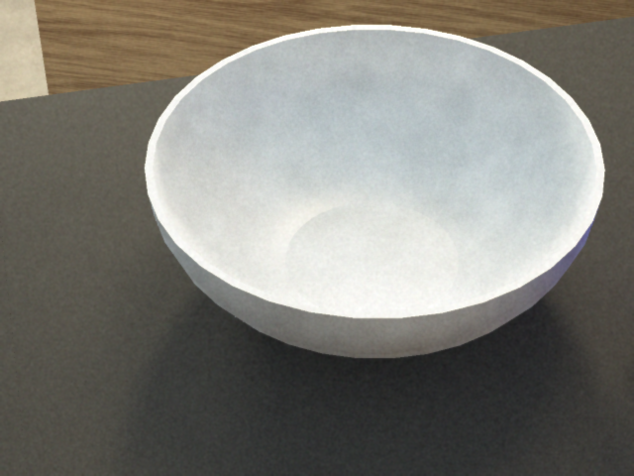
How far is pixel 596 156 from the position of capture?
623 mm

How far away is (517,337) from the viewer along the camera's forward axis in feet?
2.077

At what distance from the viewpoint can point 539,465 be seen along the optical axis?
1.919 feet

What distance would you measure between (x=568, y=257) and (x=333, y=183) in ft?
0.463

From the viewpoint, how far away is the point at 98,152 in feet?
2.368

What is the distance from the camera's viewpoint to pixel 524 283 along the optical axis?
1.873 feet

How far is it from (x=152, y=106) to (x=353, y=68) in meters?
0.106

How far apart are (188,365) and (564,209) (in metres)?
0.163

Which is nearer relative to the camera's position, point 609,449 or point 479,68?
point 609,449

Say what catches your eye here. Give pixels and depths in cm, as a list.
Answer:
- bowl (373, 187): 69.3 cm

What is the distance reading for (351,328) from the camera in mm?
564

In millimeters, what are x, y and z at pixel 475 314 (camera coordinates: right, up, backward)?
(56, -27, -568)

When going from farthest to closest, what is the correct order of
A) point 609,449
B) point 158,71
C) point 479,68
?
1. point 158,71
2. point 479,68
3. point 609,449

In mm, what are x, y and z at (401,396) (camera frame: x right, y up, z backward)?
(32, -61, -611)

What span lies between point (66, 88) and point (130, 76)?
6.5 cm

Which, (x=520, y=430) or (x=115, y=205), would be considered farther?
(x=115, y=205)

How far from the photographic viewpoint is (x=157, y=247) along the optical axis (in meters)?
0.674

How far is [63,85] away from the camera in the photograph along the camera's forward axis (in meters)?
1.433
